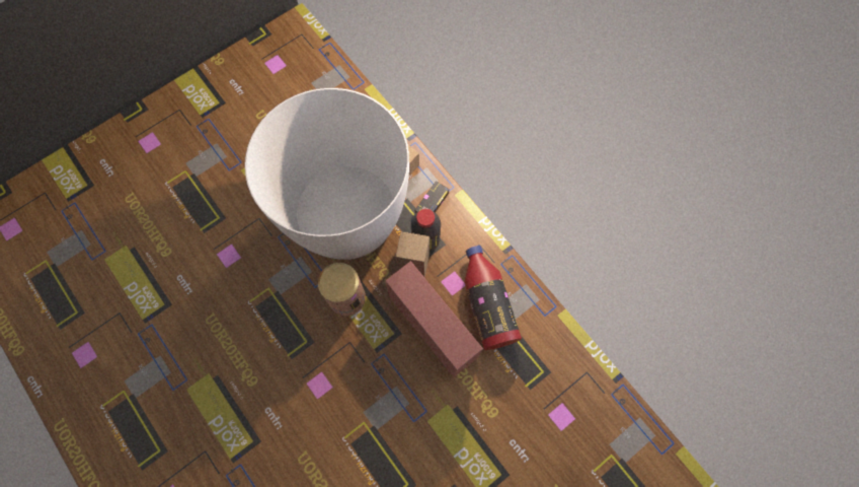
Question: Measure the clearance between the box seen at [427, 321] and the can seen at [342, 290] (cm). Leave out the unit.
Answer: 4.3

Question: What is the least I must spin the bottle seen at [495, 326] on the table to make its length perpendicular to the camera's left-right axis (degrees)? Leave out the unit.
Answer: 16

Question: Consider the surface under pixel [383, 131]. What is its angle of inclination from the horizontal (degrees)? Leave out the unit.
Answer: 85

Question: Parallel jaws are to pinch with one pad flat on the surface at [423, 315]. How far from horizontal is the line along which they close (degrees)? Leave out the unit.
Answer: 90

